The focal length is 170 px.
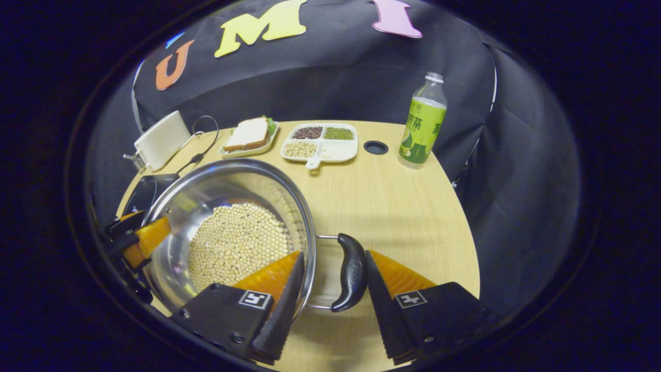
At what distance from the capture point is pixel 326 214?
247 millimetres

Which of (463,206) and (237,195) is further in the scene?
(463,206)

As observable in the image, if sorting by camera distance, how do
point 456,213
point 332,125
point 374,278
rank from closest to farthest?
point 374,278
point 456,213
point 332,125

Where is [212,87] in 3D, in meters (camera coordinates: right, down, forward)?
(-0.464, -0.456, 0.391)

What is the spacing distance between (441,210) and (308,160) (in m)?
0.261

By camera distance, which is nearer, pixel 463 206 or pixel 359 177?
pixel 359 177

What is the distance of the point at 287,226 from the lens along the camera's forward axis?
20.7cm

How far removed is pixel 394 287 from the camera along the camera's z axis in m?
0.081

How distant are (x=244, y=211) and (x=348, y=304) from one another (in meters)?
0.212

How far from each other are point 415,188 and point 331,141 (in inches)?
8.20

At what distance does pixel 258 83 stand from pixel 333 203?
1.821 feet

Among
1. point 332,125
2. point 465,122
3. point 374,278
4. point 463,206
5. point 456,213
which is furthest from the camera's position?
point 463,206

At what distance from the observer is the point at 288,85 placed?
45.5 cm

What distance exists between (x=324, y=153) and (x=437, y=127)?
0.750 feet

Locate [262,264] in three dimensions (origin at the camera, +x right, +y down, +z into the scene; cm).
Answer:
(-9.1, 11.0, 18.3)

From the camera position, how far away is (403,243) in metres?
0.206

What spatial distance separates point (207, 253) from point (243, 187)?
0.448 feet

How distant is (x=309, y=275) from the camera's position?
4.53 inches

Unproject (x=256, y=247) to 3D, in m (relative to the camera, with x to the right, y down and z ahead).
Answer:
(-0.103, 0.089, 0.200)

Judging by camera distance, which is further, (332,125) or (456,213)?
(332,125)

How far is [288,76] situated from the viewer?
16.72 inches

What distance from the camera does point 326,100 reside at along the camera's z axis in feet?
1.662

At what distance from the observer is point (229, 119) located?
53.0 cm
